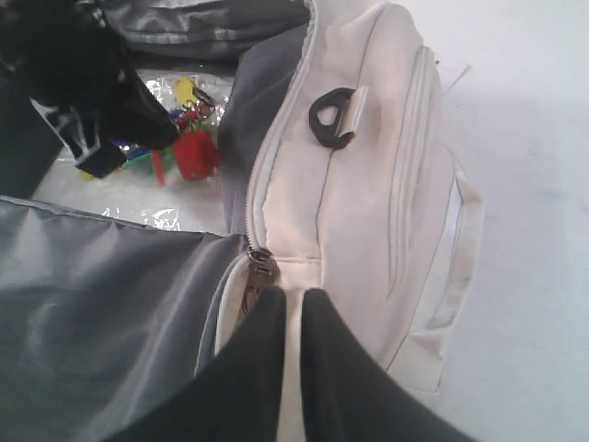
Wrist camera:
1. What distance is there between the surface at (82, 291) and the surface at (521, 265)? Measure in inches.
13.5 inches
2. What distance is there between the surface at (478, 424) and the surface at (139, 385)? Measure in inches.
9.3 inches
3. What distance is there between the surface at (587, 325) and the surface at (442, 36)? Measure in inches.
13.6 inches
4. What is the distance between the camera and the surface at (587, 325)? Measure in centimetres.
34.3 centimetres
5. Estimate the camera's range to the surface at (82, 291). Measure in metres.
0.332 metres
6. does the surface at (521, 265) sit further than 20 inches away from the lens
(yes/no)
no
